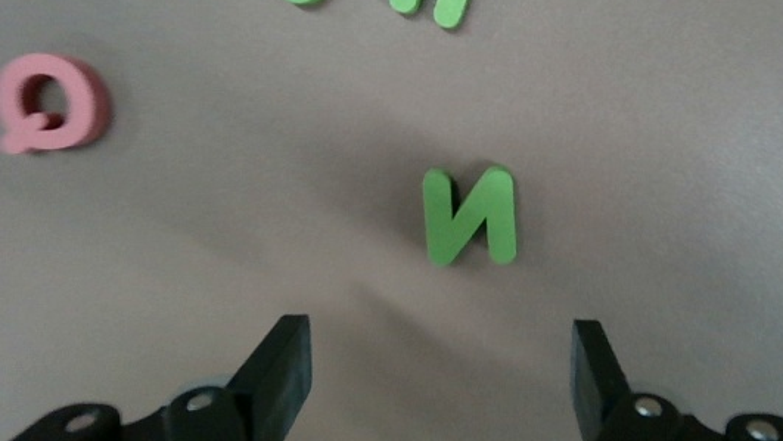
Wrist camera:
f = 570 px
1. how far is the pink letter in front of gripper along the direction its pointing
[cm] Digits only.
3.1
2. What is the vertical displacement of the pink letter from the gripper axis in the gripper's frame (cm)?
up 6.3
